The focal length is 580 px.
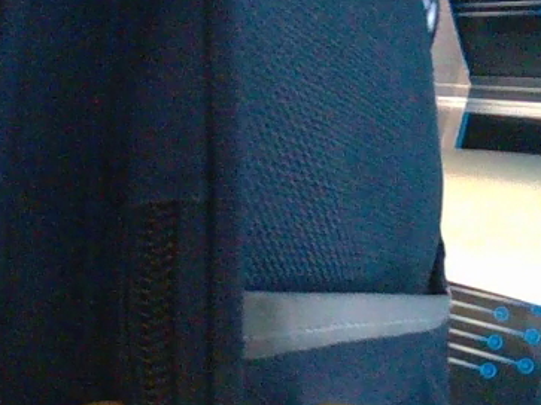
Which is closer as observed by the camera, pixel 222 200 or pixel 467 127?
pixel 222 200

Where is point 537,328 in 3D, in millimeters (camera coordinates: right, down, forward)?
(329, 157, 747)

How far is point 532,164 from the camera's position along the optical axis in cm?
52.1

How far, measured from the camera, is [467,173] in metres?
0.54

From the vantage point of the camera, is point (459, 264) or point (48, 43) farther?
point (459, 264)

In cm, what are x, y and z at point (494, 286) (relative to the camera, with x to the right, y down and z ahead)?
(19.7, 7.5, 53.3)

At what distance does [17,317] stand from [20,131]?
0.03 meters

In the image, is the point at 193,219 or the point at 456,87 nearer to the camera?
the point at 193,219

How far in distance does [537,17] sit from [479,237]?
0.29 metres

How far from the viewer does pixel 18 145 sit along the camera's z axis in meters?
0.09

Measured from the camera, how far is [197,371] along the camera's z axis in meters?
0.08

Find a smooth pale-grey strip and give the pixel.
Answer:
[331, 319]

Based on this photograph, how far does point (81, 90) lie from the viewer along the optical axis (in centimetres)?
9.3

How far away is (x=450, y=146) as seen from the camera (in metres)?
0.77

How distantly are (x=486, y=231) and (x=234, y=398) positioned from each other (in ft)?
1.61

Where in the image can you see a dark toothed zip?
(160, 356)

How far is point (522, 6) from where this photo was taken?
2.169ft

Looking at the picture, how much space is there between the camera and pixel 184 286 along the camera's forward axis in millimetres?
79
